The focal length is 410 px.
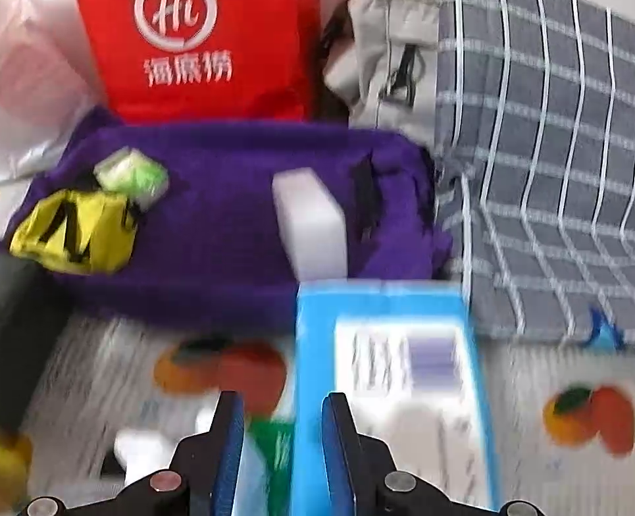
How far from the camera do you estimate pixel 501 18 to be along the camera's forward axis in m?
0.256

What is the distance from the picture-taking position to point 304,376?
0.566 ft

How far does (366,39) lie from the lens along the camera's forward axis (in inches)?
13.44

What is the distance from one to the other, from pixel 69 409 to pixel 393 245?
0.761ft

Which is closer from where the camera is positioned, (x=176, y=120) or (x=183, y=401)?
(x=183, y=401)

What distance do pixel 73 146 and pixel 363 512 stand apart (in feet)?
1.512

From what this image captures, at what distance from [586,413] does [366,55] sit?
0.347m

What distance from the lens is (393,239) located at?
256 mm

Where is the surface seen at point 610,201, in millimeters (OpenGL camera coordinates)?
(273, 60, -302)

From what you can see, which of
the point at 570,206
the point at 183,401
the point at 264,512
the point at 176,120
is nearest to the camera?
the point at 264,512

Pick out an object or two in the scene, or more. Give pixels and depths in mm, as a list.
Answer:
- blue tissue pack (379, 399): 164 mm
- grey checked cloth (557, 149): 293 mm
- yellow pouch (74, 235): 289 mm
- purple towel (222, 196): 348 mm
- green tissue pack (133, 176): 335 mm
- white sponge (311, 228): 229 mm

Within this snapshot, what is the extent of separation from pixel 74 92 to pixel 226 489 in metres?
0.471

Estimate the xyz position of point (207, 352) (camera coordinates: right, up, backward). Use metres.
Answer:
(-0.069, -0.059, -0.245)

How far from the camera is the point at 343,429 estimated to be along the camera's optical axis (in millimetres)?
91

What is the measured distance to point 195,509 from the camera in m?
0.062

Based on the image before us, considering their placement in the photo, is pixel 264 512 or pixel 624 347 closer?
pixel 264 512

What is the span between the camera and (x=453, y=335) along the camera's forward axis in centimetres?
18.6

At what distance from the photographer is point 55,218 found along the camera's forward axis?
0.297 metres
